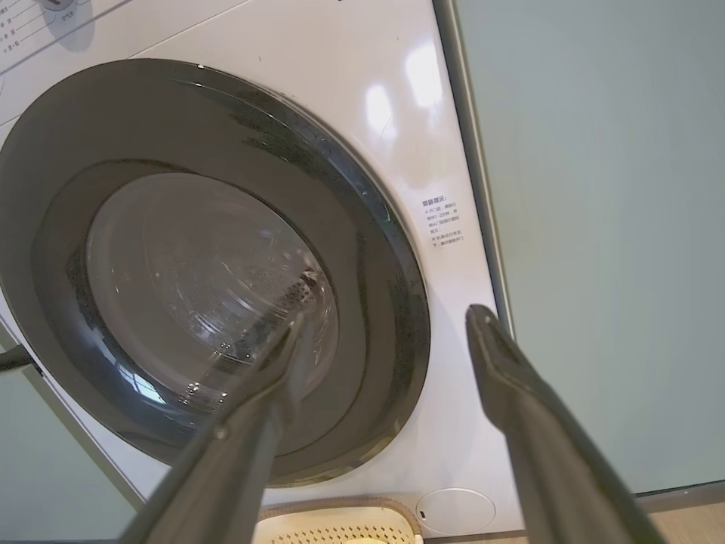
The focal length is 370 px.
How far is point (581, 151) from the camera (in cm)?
30.6
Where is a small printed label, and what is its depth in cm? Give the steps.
Position in the image: (441, 212)
Edges: (436, 196), (450, 244)
Size in pixels = √((450 − 436)² + (244 − 196)²) = 50 px
Real size ≈ 4.6 cm
Depth = focal length × real size / size in pixels = 370 × 4.6 / 50 = 34.0 cm
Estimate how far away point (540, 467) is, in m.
0.064
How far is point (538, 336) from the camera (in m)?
0.381
